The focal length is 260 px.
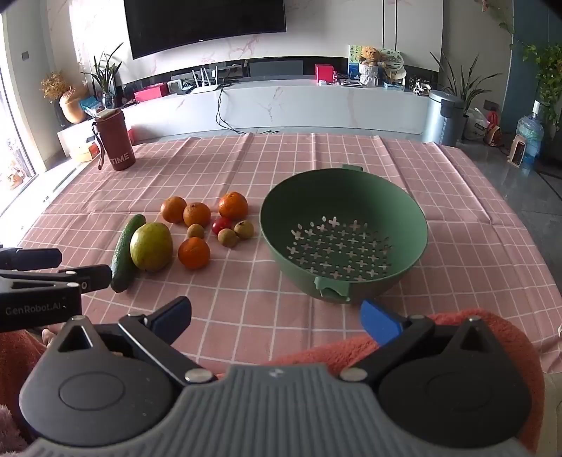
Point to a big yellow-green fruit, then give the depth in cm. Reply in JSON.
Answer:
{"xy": [151, 246], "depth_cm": 31.1}

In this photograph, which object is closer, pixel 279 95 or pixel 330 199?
pixel 330 199

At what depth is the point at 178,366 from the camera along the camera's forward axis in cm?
6.0

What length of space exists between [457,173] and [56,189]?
2358 millimetres

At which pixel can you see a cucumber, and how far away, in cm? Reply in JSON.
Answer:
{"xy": [123, 255], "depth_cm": 32.4}

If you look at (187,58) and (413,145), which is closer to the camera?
(413,145)

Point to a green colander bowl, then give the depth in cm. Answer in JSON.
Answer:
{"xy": [346, 236], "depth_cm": 36.9}

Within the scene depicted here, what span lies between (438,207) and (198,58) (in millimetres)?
1971

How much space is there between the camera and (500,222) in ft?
1.210

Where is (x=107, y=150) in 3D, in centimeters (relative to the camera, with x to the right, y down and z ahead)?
(-43.3, -22.0, 54.5)

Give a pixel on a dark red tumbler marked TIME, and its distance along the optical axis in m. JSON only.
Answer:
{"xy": [114, 141], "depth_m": 0.535}

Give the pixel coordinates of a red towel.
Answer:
(351, 348)

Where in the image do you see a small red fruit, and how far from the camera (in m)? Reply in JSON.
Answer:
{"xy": [221, 224], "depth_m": 0.374}

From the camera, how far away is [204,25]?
1.329 m

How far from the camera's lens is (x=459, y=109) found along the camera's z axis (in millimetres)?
1148

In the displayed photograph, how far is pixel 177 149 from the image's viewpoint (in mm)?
637

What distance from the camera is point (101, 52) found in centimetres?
142.1

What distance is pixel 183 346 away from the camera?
26.1cm

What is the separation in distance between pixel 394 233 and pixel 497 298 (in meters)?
0.188

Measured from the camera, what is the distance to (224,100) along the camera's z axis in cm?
160.9

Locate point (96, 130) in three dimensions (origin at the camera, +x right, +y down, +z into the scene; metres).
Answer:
(-0.446, -0.261, 0.498)

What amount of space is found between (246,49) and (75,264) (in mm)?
1841

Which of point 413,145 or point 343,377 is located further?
point 413,145
